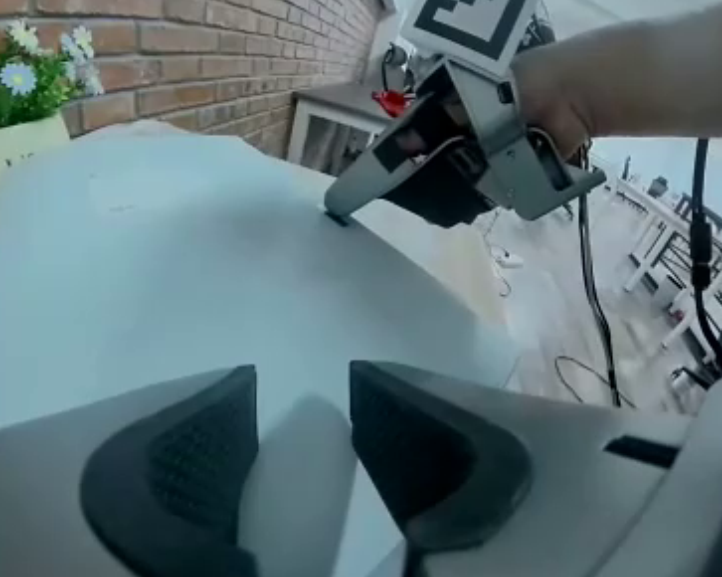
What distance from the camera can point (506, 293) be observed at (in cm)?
181.3

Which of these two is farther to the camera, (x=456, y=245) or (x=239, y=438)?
(x=456, y=245)

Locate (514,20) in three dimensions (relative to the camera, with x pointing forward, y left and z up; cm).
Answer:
(11.8, -9.1, 13.5)

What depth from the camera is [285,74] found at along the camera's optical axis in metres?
0.857

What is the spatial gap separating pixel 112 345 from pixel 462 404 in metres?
0.140

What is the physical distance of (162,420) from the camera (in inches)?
2.60

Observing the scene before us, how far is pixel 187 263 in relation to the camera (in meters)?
0.140

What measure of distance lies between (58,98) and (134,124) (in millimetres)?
241

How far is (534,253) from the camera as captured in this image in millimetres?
2354

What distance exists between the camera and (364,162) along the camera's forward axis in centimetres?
18.7

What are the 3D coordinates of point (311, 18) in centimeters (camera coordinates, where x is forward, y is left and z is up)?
(84.3, 14.3, 101.1)

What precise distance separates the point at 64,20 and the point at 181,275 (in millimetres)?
426

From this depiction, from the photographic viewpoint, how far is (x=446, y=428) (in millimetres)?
78

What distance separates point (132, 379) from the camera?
0.108 metres

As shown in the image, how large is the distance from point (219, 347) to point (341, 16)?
167.9cm

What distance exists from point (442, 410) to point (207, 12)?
737 mm

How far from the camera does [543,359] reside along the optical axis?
1499 millimetres

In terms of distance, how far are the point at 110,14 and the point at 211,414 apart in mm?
539

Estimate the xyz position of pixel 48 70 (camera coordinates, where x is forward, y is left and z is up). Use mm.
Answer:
(134, 283, 191)

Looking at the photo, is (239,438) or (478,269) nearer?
(239,438)

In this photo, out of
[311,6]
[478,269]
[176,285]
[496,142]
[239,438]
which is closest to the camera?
[239,438]

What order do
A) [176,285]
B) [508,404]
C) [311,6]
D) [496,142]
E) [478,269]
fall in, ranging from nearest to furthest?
1. [508,404]
2. [176,285]
3. [496,142]
4. [478,269]
5. [311,6]

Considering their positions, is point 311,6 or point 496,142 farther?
point 311,6
